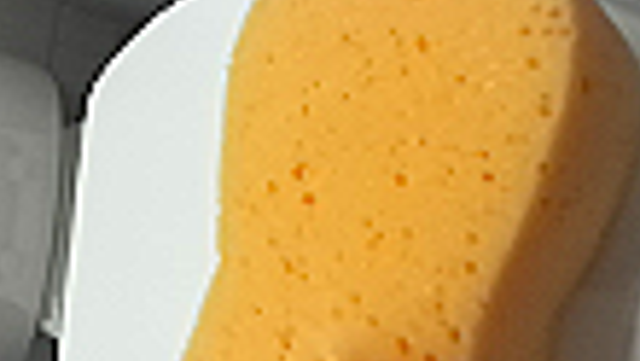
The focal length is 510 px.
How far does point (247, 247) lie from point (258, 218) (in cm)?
1.0

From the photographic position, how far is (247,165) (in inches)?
6.44

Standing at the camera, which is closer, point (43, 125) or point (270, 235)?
point (270, 235)

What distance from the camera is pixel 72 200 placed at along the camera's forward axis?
1.694 feet

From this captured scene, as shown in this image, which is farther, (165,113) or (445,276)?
(165,113)

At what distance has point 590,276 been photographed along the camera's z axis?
0.477 ft

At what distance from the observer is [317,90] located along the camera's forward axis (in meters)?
0.147

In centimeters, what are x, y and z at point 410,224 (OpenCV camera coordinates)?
(2.2, 1.0, 12.0)

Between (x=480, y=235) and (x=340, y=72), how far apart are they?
0.200 ft

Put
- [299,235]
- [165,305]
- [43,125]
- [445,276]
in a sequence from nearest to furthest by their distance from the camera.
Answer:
[445,276] → [299,235] → [165,305] → [43,125]

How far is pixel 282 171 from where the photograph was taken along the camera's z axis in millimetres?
152

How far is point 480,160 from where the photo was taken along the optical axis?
11.1 centimetres

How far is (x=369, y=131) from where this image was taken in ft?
0.434

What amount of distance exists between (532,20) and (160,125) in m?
0.300

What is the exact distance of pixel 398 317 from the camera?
11.9 cm

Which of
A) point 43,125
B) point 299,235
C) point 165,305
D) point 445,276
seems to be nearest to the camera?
point 445,276

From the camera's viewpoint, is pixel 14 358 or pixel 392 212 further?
pixel 14 358

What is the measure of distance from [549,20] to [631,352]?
0.096m

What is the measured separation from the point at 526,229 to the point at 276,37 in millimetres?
98

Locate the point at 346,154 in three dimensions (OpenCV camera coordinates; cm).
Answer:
(0.7, -0.7, 13.7)

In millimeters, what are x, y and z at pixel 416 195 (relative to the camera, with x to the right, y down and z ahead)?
(23, 3, 120)

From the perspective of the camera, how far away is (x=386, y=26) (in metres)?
0.133

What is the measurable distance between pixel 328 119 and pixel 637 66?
0.086 meters
